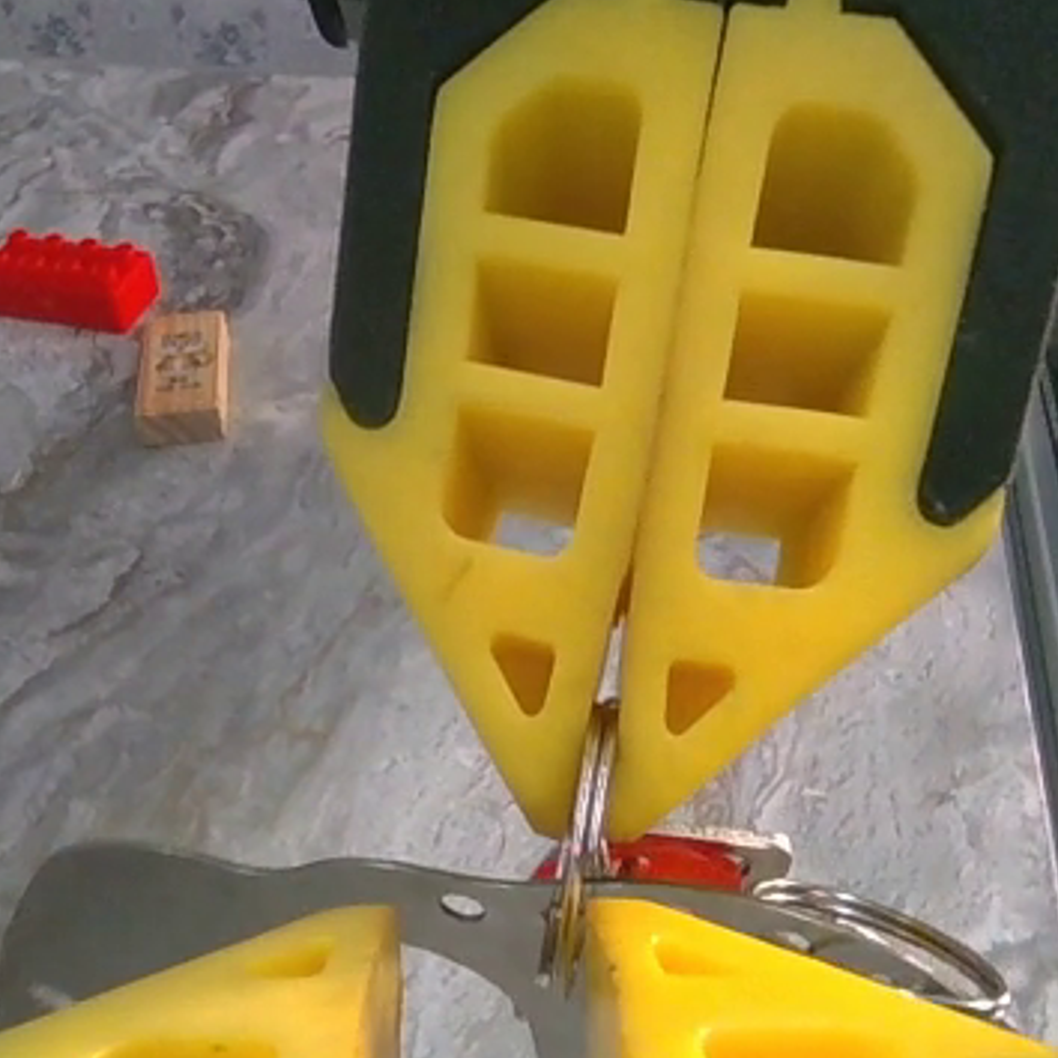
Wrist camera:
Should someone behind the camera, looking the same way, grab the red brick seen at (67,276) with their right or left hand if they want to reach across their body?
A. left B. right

B.

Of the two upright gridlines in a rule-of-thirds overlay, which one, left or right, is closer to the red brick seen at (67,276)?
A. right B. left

B.

